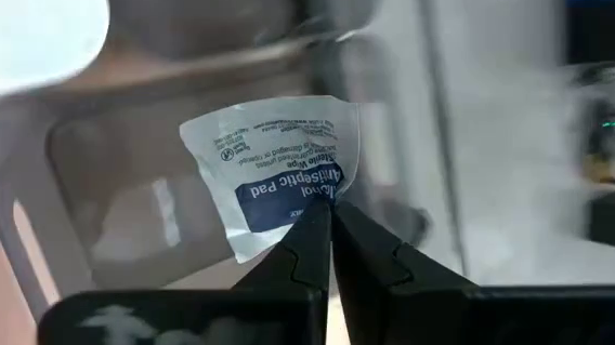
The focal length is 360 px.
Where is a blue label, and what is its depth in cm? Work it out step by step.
Pixel: (275, 198)
Edge pixels: (243, 211), (340, 182)
Apparent size = √((340 − 243)² + (211 − 182)²) = 101 px
Actual size ≈ 3.4 cm
Depth = focal length × actual size ÷ apparent size = 360 × 3.4 ÷ 101 = 12.1 cm
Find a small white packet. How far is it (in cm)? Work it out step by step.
Pixel: (273, 147)
Edge pixels: (211, 193), (357, 127)
Apparent size = √((357 − 211)² + (193 − 127)²) = 160 px
Actual size ≈ 5.3 cm
Depth = focal length × actual size ÷ apparent size = 360 × 5.3 ÷ 160 = 11.9 cm
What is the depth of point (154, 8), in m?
0.21
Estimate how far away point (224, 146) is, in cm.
11.7
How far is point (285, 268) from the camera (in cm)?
6.5
